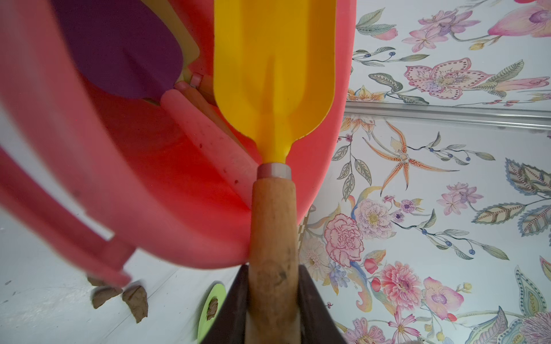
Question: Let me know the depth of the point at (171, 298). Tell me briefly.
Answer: The camera sees the point at (171, 298) at a depth of 10.9 in.

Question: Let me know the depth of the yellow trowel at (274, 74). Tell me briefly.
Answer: The camera sees the yellow trowel at (274, 74) at a depth of 4.1 in.

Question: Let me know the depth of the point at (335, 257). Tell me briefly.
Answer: The camera sees the point at (335, 257) at a depth of 26.5 in.

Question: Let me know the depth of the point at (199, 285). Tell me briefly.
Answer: The camera sees the point at (199, 285) at a depth of 12.6 in.

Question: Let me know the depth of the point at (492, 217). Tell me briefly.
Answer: The camera sees the point at (492, 217) at a depth of 19.5 in.

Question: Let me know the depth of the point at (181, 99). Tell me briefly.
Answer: The camera sees the point at (181, 99) at a depth of 5.2 in.

